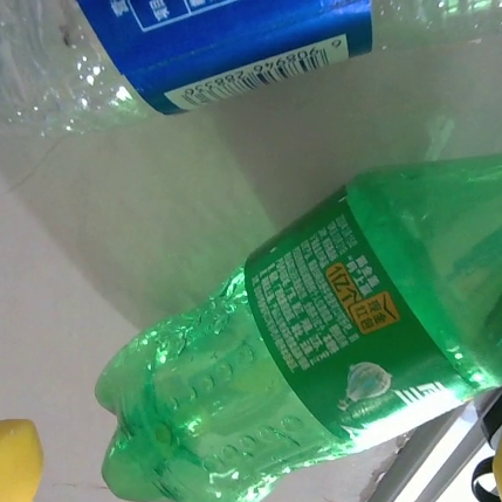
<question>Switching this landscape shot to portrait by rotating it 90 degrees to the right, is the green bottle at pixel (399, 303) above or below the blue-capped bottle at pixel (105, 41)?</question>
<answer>Below</answer>
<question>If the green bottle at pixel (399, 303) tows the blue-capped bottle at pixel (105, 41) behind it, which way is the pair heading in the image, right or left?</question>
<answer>Right</answer>
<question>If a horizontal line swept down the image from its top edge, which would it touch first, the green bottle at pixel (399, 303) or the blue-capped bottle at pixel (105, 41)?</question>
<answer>The blue-capped bottle</answer>
